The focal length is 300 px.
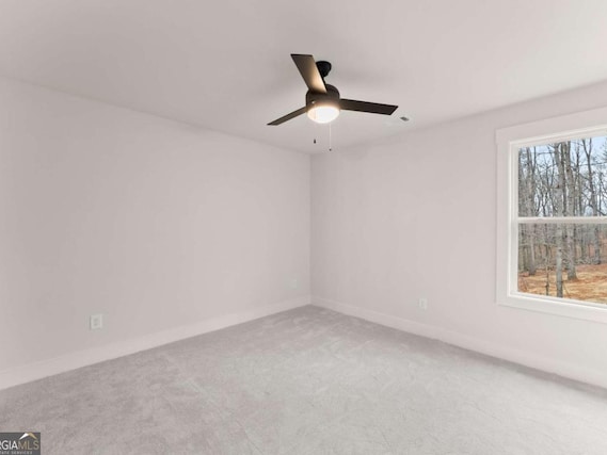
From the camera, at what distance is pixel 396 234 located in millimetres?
3807

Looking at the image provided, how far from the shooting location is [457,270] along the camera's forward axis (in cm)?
325

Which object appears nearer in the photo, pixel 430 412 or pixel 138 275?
pixel 430 412

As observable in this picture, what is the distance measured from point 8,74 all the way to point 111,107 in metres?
0.72

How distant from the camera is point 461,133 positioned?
3193 millimetres

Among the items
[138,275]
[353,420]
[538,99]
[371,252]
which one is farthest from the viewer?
[371,252]

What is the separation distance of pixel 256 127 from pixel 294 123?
0.50m

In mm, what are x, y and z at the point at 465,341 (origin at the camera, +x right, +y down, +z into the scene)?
(1703, 1196, 3133)

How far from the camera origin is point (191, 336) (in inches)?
139

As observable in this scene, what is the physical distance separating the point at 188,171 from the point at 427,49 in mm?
2691

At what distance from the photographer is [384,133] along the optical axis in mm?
3743

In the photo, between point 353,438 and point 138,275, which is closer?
point 353,438

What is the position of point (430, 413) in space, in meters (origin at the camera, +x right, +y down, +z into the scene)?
(0.86, 1.27, 2.04)

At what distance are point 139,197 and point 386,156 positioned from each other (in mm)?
2905

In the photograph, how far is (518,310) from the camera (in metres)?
2.81

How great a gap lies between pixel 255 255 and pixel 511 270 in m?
2.99

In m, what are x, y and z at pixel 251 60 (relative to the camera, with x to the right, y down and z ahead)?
(-0.36, -1.17, 2.15)

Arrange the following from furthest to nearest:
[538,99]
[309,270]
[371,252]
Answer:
[309,270] > [371,252] > [538,99]

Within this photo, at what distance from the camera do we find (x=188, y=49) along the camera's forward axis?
2.04 meters

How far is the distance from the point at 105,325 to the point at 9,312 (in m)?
0.69

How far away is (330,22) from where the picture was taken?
1.74 m

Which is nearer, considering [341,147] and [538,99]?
[538,99]

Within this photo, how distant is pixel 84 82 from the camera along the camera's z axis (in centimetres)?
254
